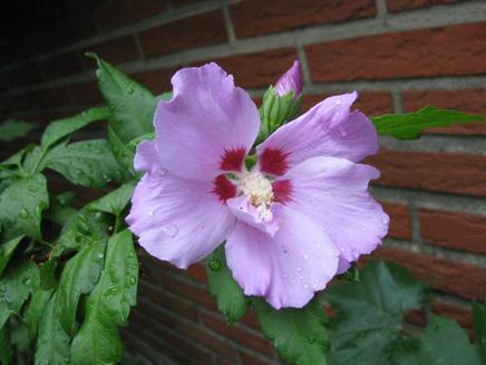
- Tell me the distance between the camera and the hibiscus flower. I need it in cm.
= 34.0
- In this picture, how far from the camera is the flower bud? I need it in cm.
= 33.6
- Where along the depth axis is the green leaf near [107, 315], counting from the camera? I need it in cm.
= 34.9
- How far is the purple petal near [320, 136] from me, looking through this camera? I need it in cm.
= 32.2
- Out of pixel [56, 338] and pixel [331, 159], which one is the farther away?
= pixel [56, 338]
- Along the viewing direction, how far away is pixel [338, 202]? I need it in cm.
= 33.0
